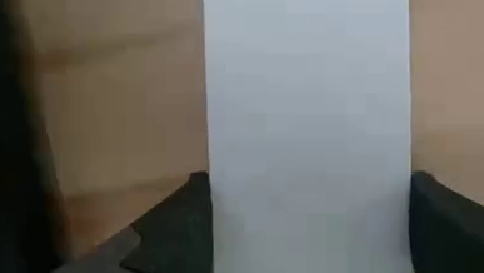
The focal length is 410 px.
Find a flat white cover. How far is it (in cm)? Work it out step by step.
Location: (304, 43)
Edge pixels: (206, 119), (410, 115)
Apparent size = sqrt((410 - 206)**2 + (119 - 115)**2) = 204 px
Real size ~ 5.3 cm
Depth = focal length * real size / apparent size = 410 * 5.3 / 204 = 10.7 cm
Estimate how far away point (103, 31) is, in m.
0.128
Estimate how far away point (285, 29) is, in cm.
10.7
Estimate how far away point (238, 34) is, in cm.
10.8
